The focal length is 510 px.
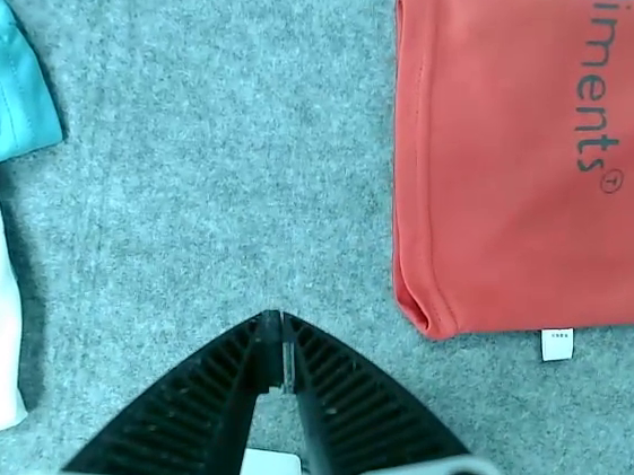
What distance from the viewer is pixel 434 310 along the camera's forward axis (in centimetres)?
23.2

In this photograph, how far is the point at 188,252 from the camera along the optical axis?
0.780ft

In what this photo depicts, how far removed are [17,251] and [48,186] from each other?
0.109 feet

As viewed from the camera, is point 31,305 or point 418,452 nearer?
point 418,452

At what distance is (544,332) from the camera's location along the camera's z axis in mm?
250

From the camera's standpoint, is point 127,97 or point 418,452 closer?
point 418,452

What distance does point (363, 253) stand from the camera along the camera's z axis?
24.3 centimetres

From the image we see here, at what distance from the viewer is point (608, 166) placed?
9.67 inches

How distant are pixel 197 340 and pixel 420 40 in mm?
169

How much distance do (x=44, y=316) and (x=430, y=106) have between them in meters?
0.20

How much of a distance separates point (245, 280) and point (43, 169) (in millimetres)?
103

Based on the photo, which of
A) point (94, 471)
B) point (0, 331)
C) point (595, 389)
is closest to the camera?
point (94, 471)

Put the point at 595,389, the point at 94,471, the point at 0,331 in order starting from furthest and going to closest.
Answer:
1. the point at 595,389
2. the point at 0,331
3. the point at 94,471

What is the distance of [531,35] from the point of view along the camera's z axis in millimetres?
225

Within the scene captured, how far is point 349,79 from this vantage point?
23.1 cm

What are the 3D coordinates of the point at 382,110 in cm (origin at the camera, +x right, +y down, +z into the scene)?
(3.0, -5.8, 23.4)

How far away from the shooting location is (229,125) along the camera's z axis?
23.1 cm

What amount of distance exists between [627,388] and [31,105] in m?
0.31

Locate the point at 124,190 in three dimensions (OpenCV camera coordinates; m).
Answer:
(-0.087, -0.022, 0.231)

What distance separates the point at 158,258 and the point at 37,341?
7.0cm

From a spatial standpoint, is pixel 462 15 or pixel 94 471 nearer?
pixel 94 471

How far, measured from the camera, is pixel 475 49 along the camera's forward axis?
22.4 cm

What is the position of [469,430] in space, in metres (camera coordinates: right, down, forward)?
(0.076, 0.096, 0.260)
